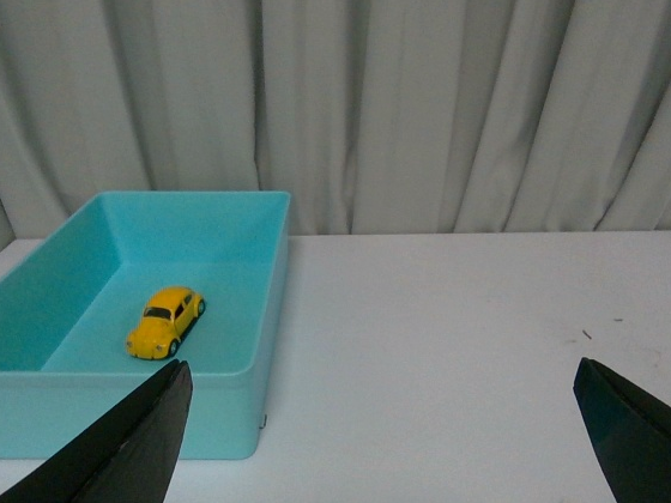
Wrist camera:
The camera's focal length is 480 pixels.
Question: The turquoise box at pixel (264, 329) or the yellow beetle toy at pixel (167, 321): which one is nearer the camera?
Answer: The turquoise box is closest.

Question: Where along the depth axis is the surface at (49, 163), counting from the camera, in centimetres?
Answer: Around 60.2 centimetres.

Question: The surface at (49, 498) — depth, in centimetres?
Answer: 6.2 centimetres from the camera.

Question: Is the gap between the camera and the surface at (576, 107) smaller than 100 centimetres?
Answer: Yes

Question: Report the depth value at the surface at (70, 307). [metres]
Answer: The depth is 0.493 metres.

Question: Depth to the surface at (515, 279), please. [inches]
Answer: Approximately 24.1 inches.

